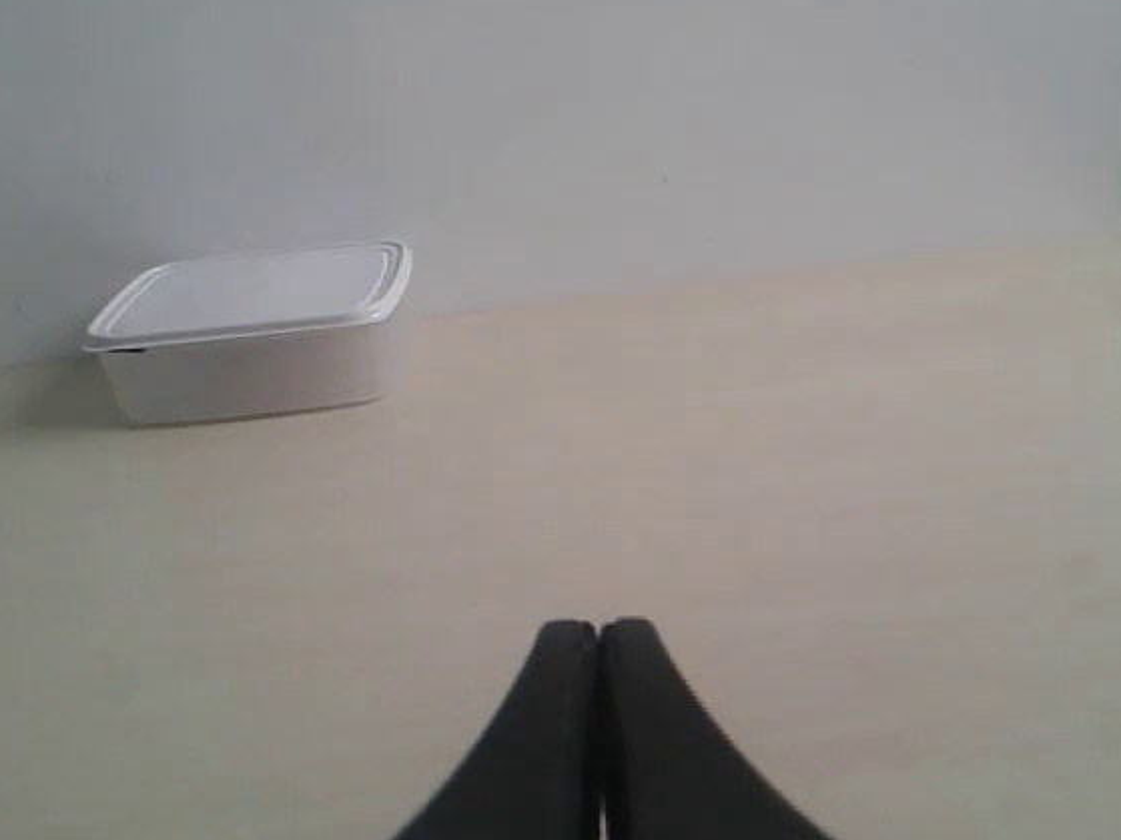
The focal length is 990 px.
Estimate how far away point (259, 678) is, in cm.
41.0
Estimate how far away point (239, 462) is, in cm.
57.8
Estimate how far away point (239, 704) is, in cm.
39.8
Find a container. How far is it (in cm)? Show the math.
Pixel: (249, 337)
Edge pixels: (87, 352), (390, 322)
Apparent span = sqrt((390 - 87)**2 + (352 - 322)**2) = 304 px
Actual span ~ 18.3 cm
Distance = focal length * actual span / apparent span = 990 * 18.3 / 304 = 59.6 cm
